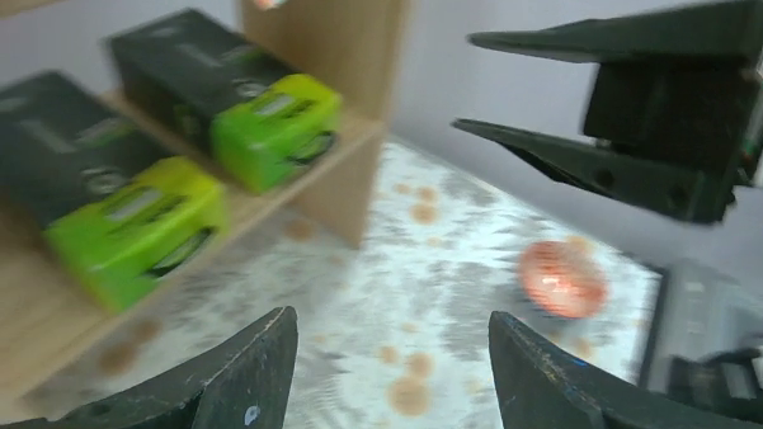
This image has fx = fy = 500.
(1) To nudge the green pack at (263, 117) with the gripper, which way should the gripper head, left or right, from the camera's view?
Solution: left
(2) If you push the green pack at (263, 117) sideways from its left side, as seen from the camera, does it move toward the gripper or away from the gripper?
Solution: toward the gripper
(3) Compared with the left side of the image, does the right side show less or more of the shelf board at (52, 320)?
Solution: less
